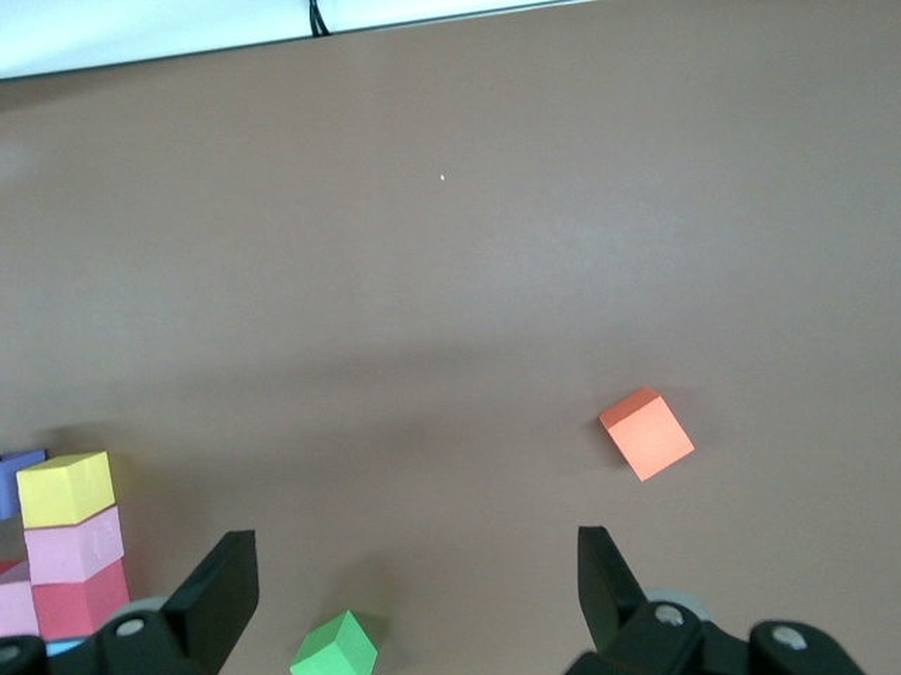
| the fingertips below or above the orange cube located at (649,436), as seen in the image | below |
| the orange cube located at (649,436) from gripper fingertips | 41 centimeters |
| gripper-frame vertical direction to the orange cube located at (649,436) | down |
